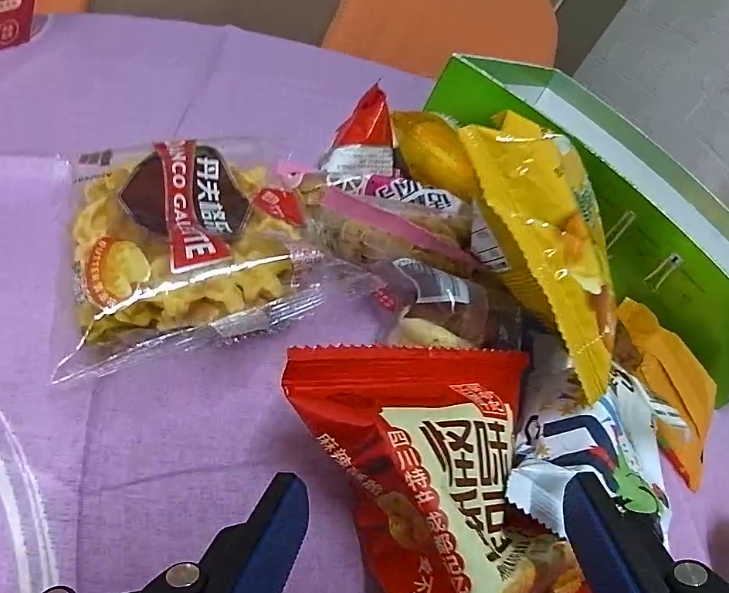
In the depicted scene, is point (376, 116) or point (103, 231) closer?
point (103, 231)

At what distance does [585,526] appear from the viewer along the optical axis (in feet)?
0.276

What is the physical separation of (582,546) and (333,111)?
0.959ft

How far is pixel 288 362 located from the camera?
11.0 cm

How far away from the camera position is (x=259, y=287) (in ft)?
0.482

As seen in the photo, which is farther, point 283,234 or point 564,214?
point 283,234

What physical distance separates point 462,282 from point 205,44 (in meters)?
0.307

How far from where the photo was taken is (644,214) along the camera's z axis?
0.229 m

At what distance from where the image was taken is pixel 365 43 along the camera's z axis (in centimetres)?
60.5

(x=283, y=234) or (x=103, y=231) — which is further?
(x=283, y=234)

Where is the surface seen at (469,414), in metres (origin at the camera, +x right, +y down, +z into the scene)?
(0.028, 0.031, 0.122)

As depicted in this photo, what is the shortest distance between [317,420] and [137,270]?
6.7 cm

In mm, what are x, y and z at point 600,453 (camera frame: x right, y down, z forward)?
(71, 47, 125)

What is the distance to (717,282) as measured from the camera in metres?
0.211

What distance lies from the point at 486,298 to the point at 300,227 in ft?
0.228

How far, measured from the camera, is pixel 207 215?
6.08 inches

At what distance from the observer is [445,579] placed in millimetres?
96
